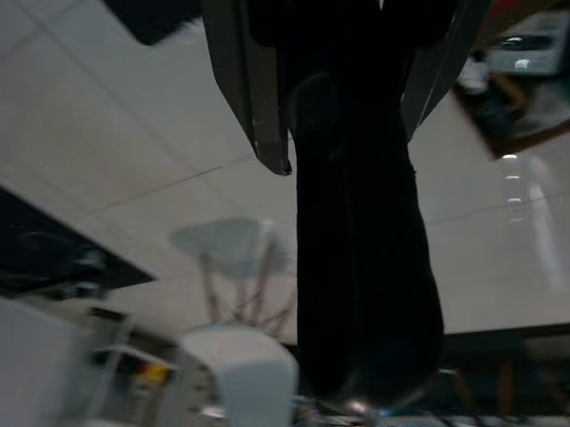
what depth is pixel (66, 17) at
Answer in centimetres. Digits only.
85.0
Can you tell how far pixel (481, 72) is from the camera in centimetres? Digits only.
71.7
depth of pixel (67, 58)
Answer in centimetres. Digits only.
92.1
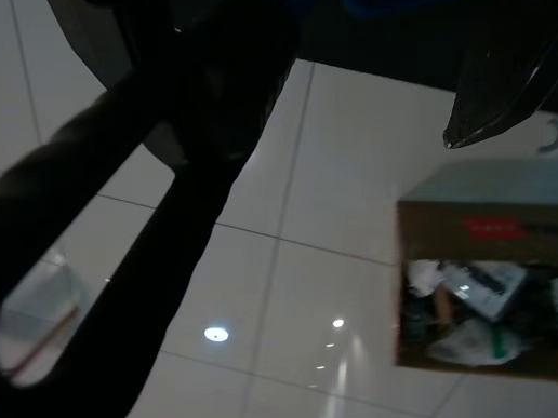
what depth is pixel (523, 159) at
Answer in centimetres. Digits only.
77.7
Can you tell how far pixel (303, 204) is from the camera in centimetres? Digits only.
90.0
depth of pixel (87, 37)
Answer in centimetres. Digits only.
7.5
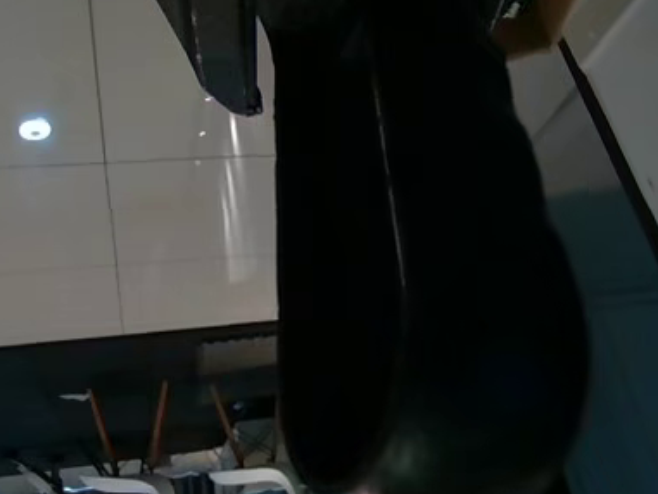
what depth is pixel (240, 90) at
Answer in centimetres. Digits only.
10.4
Can you tell how far pixel (182, 9) is from the camera in centimetres? Digits only.
7.4
depth of pixel (410, 437)
Answer in centimetres. Digits only.
5.5
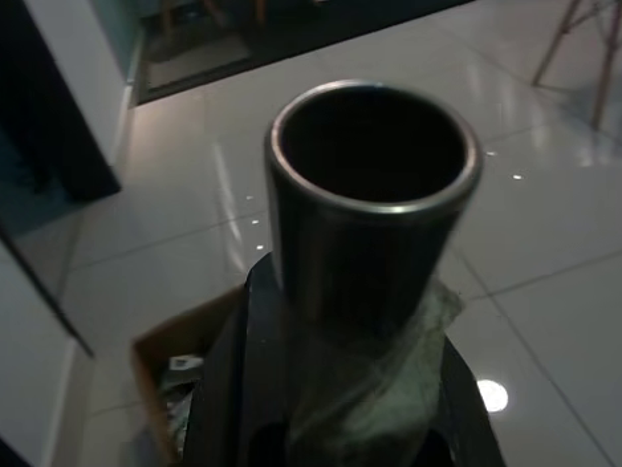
what depth is pixel (73, 373) at
Answer in centimetres. Digits only.
115.2
Can you tell how far pixel (208, 384) is from the camera in centimetres? Digits only.
7.4
depth of pixel (32, 437)
Answer in centimetres. Digits only.
96.2
